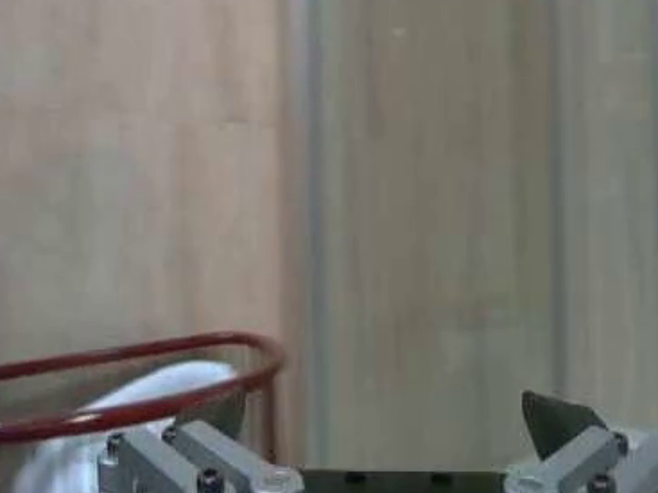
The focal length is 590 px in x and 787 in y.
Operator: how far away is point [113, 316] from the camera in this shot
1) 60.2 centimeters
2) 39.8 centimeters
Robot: 1
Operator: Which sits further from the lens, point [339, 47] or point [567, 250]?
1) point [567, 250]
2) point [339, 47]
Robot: 1
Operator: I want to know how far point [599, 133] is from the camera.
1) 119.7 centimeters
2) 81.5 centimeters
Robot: 1
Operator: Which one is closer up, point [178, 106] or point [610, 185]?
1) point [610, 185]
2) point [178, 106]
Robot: 2
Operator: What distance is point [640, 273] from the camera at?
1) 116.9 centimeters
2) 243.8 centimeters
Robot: 1
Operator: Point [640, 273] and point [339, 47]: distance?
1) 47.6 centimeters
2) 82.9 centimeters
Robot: 2
